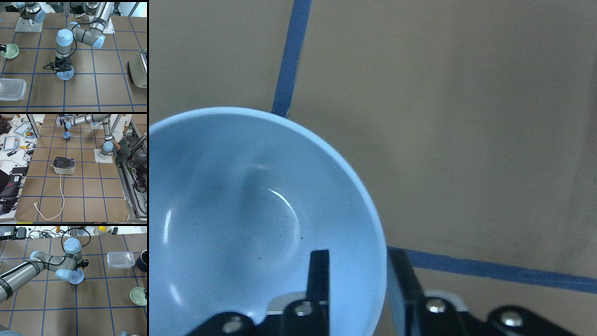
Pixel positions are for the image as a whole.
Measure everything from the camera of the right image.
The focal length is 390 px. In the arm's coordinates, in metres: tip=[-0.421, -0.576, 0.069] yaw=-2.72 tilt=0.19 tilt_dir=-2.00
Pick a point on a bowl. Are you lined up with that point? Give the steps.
Bowl: at (224, 225)
Where the gripper would land: (339, 245)
Gap right in the image ≈ -0.060 m
Gap up in the image ≈ 0.010 m
Image right, in the arm's axes = (cos(yaw), sin(yaw)) = (cos(-2.72), sin(-2.72)) = (-0.912, -0.409)
Image up, in the arm's axes = (-sin(yaw), cos(yaw)) = (0.409, -0.912)
Move = gap right × image right + gap up × image up = -0.060 × (-0.912, -0.409) + 0.010 × (0.409, -0.912) = (0.059, 0.015) m
New position = tip + move = (-0.421, -0.576) + (0.059, 0.015) = (-0.362, -0.561) m
Distance to move = √(0.059² + 0.015²) = 0.061 m
Lined up (within 0.02 m)? 0.061 ≥ 0.02, so no
